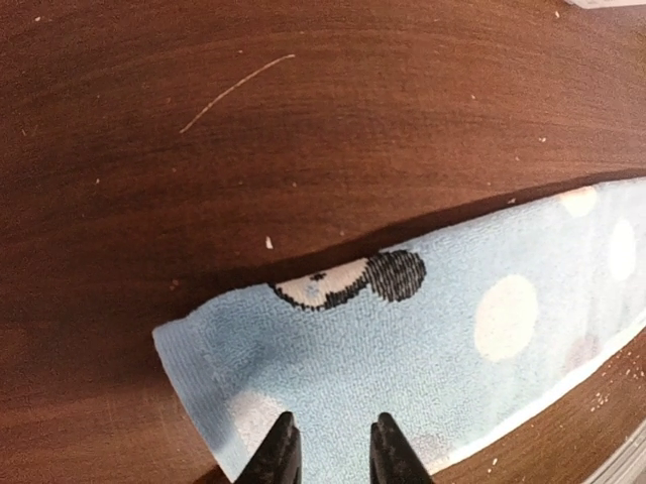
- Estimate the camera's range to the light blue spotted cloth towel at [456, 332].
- It's about 14.2 cm away.
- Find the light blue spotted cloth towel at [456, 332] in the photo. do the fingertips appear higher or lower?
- In the photo, the fingertips appear lower than the light blue spotted cloth towel at [456, 332].
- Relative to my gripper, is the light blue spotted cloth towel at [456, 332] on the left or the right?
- Right, that's it.
